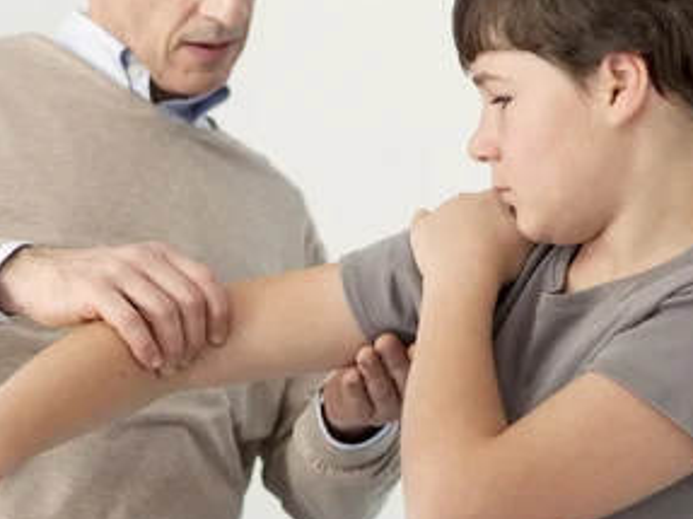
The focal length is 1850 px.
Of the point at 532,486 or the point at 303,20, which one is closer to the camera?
the point at 532,486

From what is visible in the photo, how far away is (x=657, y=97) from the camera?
1.22 m

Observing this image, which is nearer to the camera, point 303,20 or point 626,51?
point 626,51

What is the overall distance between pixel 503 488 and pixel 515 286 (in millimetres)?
208

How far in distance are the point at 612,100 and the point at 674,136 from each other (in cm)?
5

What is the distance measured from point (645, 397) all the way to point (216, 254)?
0.74m

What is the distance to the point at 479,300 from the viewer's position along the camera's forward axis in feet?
3.95

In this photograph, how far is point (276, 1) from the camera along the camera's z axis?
389 centimetres

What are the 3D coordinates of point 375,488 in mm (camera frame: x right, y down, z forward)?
(28, 219, 1765)

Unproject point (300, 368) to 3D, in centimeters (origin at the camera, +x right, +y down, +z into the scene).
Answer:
(-3, 8, 138)

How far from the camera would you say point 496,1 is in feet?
4.06

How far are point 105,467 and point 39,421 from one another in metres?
0.39

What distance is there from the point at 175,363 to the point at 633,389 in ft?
1.18

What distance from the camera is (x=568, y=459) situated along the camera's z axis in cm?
110

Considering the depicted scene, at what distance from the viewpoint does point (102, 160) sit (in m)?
1.73

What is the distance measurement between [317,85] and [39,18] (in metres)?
0.60

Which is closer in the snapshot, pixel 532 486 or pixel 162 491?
pixel 532 486

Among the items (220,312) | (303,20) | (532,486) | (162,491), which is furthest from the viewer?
(303,20)

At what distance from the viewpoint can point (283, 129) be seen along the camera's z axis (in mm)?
3880

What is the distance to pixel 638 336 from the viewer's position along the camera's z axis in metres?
1.13

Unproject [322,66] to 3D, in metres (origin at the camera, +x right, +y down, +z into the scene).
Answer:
(-0.05, -0.40, 3.87)

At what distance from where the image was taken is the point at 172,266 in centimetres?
131

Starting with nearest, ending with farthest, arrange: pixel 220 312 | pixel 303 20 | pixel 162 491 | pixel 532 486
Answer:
pixel 532 486 → pixel 220 312 → pixel 162 491 → pixel 303 20
